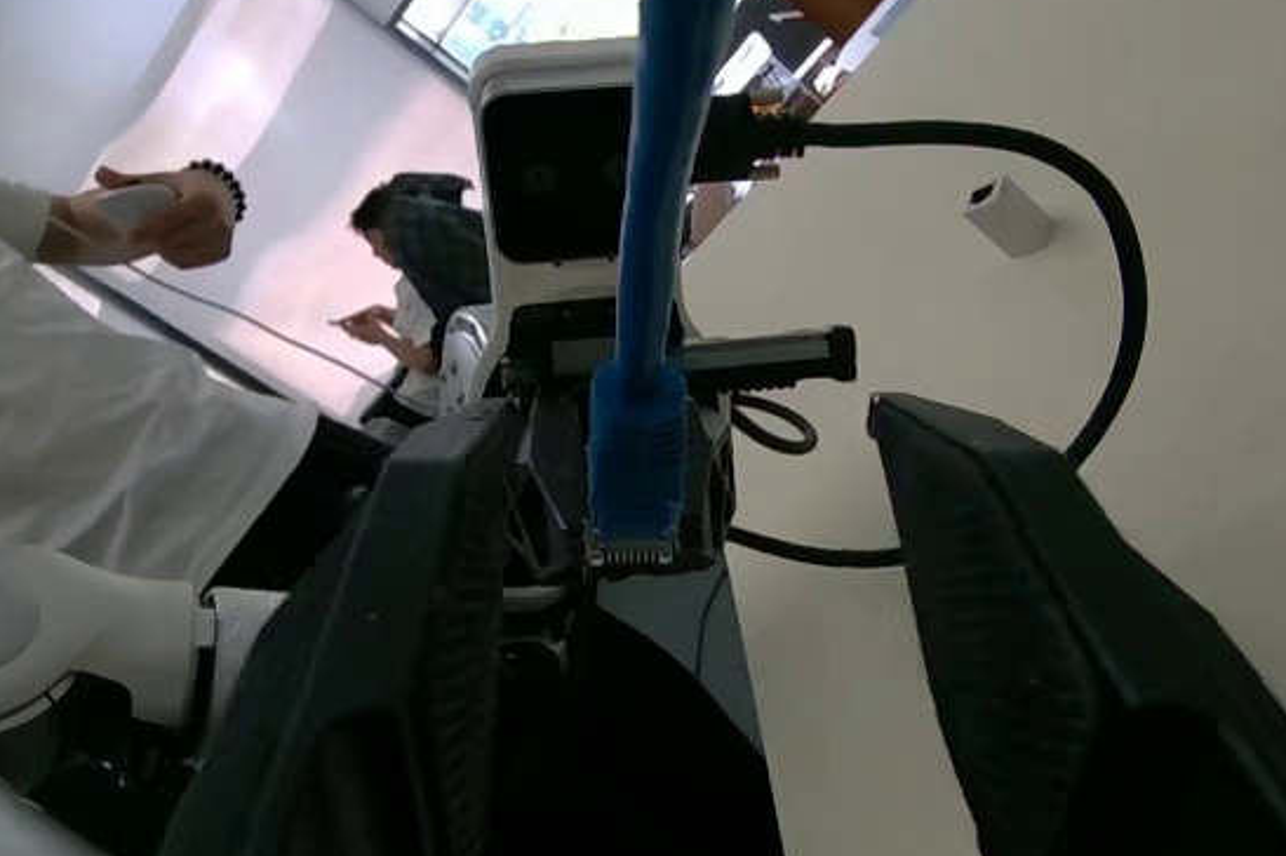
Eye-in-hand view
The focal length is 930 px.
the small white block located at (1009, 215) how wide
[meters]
Approximately 0.02 m.
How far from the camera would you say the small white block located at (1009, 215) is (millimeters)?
395 mm from the camera.
